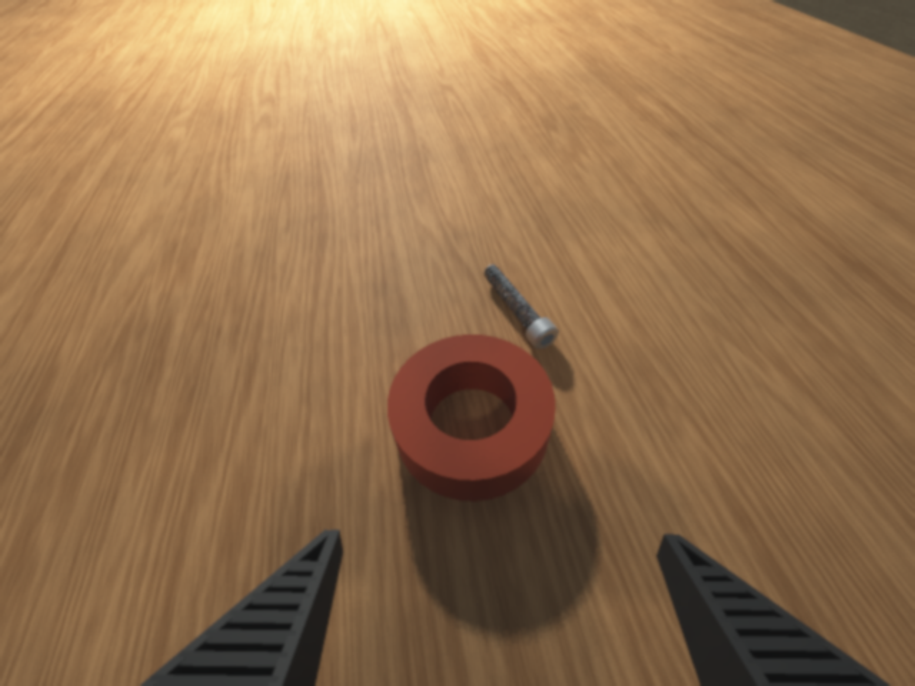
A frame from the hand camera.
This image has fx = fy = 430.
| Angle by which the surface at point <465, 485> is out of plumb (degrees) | 2 deg |
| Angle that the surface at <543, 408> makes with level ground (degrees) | 0 deg |
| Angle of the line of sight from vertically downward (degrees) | 39 deg |
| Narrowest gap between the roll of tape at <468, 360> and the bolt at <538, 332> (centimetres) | 1.4 cm |
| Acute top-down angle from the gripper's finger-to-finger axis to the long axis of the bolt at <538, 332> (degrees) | 63 deg |
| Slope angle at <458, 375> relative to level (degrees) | 90 deg |
